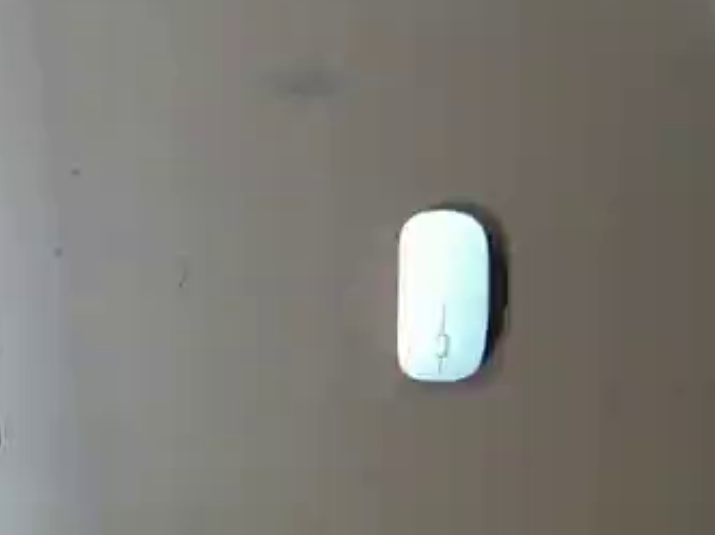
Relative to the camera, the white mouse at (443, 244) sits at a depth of 21in.
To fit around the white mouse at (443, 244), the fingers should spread 2in.
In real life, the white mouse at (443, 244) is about 4in long.
